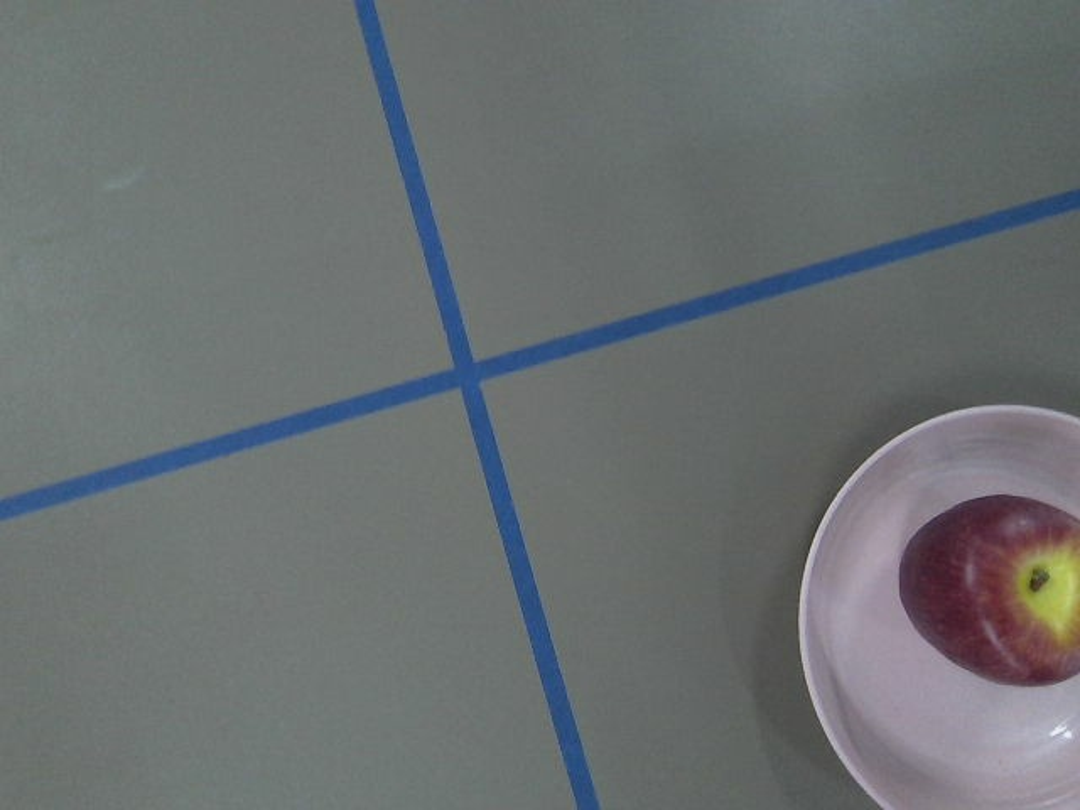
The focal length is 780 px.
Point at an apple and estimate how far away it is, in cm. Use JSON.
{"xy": [991, 569], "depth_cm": 31.0}
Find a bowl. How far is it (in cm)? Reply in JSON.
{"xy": [932, 738], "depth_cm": 36.2}
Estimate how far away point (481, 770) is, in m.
0.36
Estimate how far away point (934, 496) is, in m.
0.37
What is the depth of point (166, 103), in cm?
39.8
